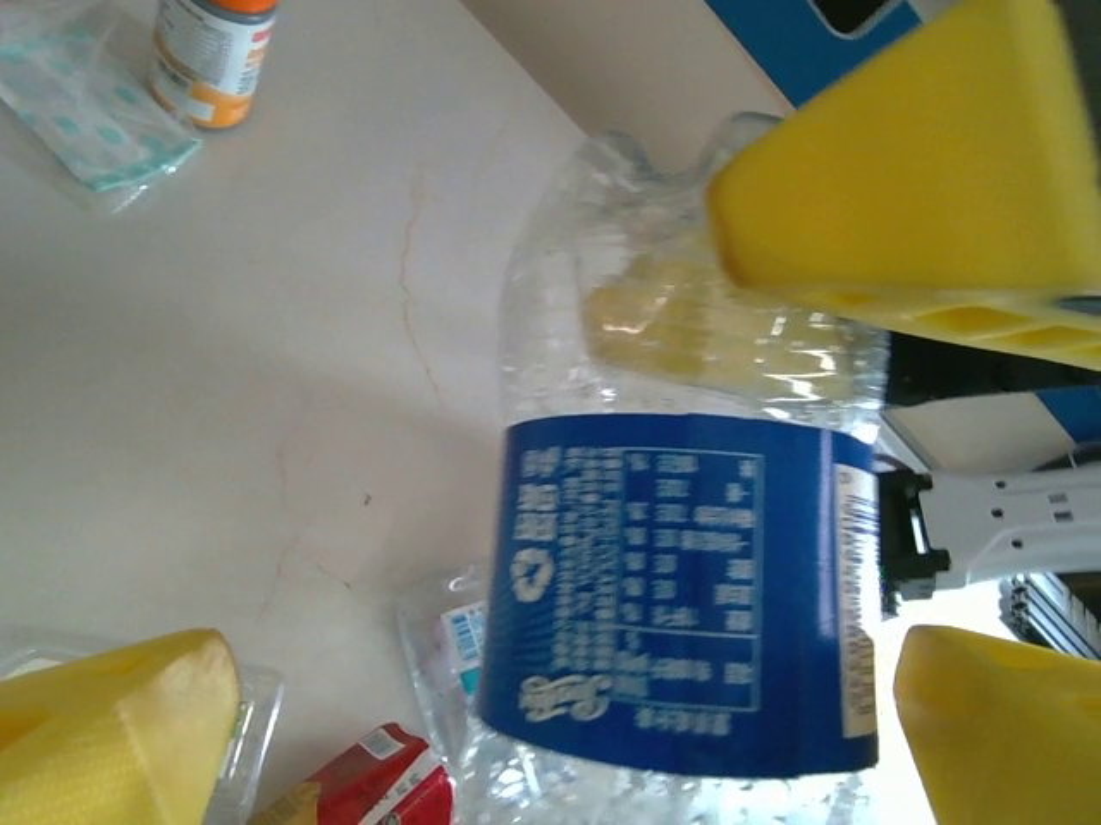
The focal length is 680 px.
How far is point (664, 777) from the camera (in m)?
0.077
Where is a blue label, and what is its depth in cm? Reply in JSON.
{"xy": [685, 588], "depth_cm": 8.0}
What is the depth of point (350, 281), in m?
0.414
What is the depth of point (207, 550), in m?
0.317
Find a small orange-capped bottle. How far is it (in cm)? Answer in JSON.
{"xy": [209, 42], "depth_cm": 34.3}
